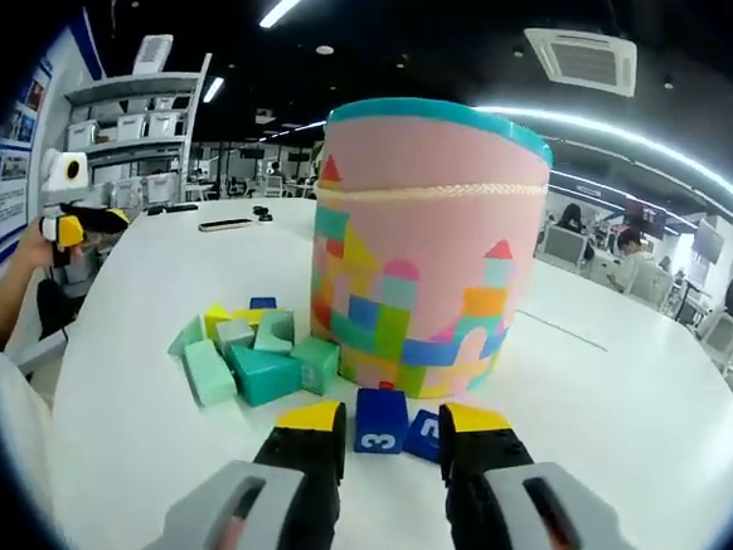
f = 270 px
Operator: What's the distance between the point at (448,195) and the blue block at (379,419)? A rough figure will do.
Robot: My estimate is 128 mm.
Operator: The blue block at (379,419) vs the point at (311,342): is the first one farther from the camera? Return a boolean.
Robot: False
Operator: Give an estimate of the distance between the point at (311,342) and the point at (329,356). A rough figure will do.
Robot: ~20 mm
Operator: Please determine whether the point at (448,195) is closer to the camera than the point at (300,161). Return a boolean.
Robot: True
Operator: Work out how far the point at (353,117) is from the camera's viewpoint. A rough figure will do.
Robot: It's about 147 mm away.
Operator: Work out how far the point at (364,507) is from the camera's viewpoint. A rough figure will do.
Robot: 97 mm or so.
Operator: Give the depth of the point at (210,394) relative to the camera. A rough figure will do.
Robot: It's 143 mm away.
